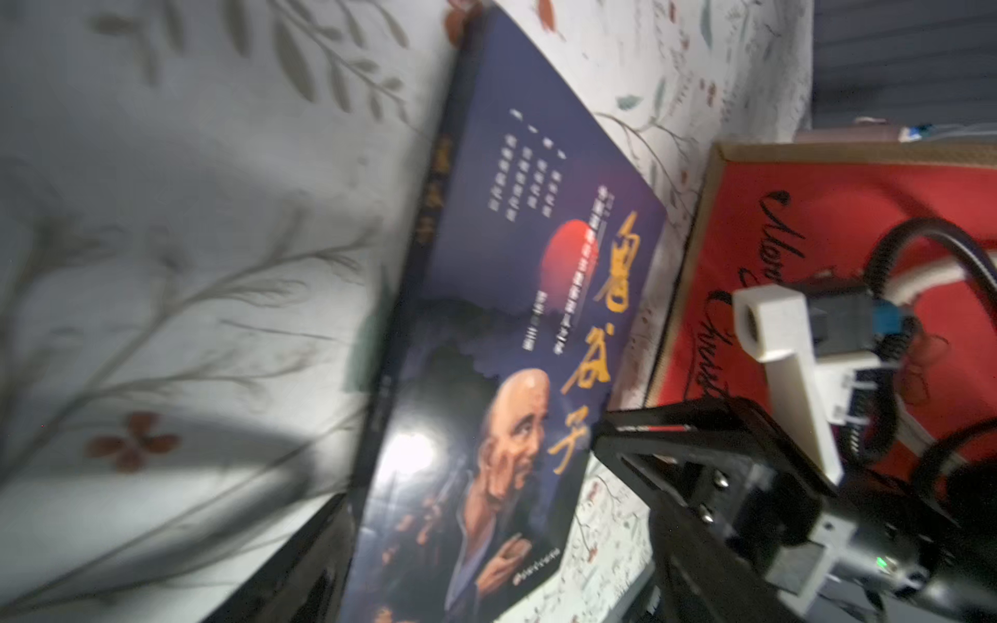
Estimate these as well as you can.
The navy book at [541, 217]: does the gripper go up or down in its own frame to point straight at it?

Up.

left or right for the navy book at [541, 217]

Right.

